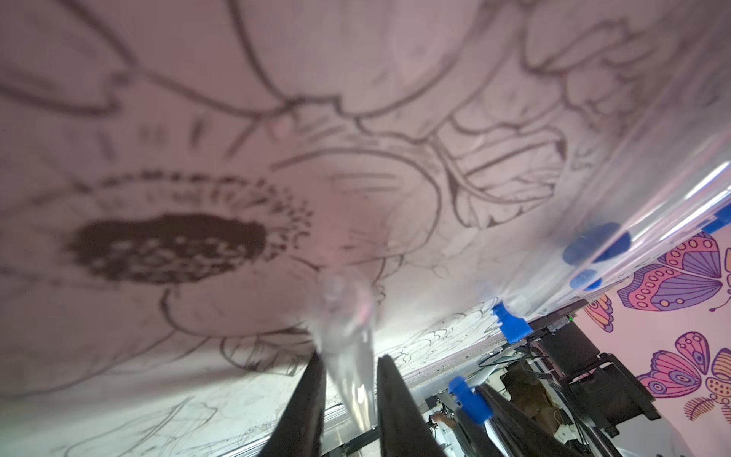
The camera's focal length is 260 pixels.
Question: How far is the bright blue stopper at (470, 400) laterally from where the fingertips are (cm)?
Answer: Probably 6cm to the right.

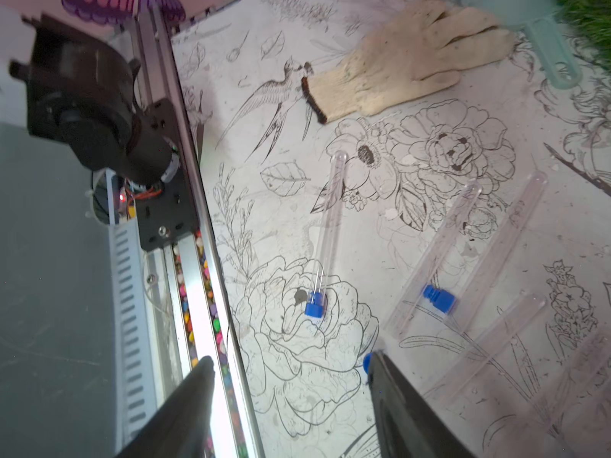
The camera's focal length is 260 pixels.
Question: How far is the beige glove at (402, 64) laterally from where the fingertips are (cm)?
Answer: Probably 12cm to the right.

